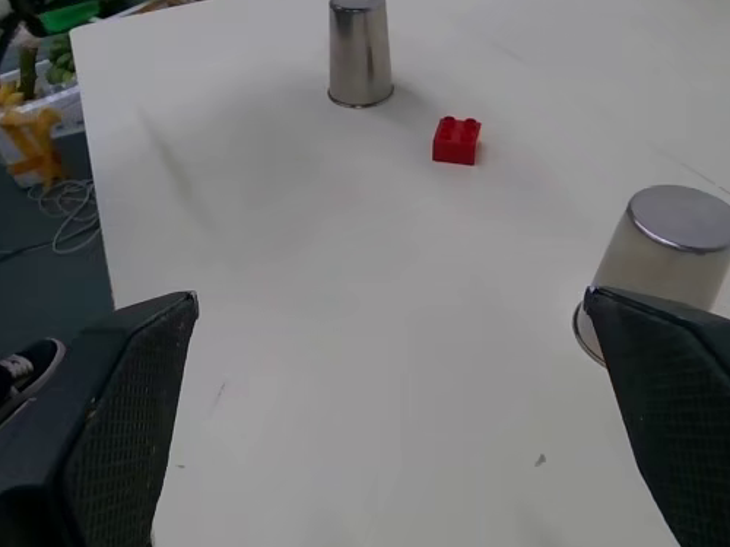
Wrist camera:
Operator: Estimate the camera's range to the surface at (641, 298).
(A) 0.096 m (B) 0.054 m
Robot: (A) 0.096 m
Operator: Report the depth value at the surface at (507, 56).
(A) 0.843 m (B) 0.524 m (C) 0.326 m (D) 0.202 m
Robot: (B) 0.524 m
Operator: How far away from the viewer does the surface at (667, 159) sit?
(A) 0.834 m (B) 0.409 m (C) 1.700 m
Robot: (B) 0.409 m
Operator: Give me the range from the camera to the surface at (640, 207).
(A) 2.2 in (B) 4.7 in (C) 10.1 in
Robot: (C) 10.1 in
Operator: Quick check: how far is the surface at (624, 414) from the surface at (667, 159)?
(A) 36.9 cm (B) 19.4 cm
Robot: (A) 36.9 cm
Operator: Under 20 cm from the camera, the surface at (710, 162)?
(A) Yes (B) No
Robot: (B) No
